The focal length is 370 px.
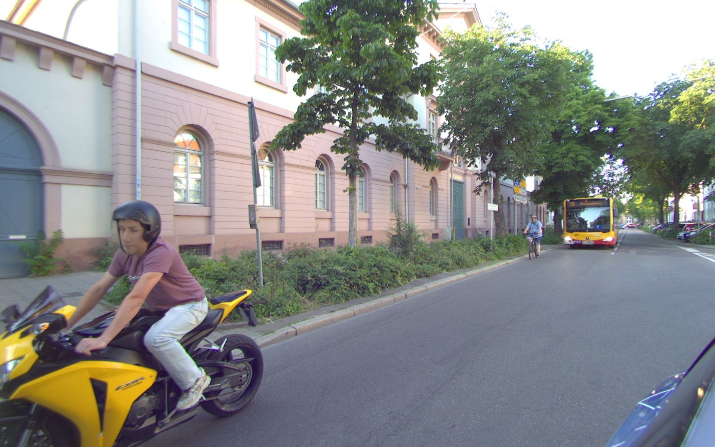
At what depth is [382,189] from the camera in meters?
20.1

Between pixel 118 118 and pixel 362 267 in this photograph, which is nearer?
pixel 362 267

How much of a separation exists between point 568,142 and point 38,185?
109 feet

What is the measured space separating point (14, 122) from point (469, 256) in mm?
12981

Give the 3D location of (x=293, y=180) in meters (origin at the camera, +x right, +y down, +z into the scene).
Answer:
(-2.56, -1.66, 14.79)

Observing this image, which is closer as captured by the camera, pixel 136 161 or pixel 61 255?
pixel 61 255

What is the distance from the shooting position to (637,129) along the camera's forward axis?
2699 centimetres

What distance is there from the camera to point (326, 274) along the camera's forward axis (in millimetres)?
7185

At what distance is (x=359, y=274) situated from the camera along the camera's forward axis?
295 inches

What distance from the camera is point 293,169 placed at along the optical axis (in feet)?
48.4

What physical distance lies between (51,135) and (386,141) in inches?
324

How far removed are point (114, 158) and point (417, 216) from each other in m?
16.0

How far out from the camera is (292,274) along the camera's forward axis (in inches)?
284

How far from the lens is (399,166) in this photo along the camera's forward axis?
71.0ft

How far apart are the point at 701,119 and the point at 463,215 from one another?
18.0m

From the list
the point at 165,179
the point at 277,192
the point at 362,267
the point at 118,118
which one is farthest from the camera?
the point at 277,192

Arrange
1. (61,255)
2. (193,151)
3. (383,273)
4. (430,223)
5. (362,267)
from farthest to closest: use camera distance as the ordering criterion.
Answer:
(430,223)
(193,151)
(61,255)
(383,273)
(362,267)

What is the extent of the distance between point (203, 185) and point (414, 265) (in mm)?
7248

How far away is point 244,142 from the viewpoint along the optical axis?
12886mm

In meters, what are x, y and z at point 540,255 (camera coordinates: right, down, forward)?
(8.28, 1.37, 16.93)

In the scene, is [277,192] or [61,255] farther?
[277,192]

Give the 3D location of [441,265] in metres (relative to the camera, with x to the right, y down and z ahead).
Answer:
(2.59, 1.26, 11.48)

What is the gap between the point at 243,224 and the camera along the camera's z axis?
12868 millimetres
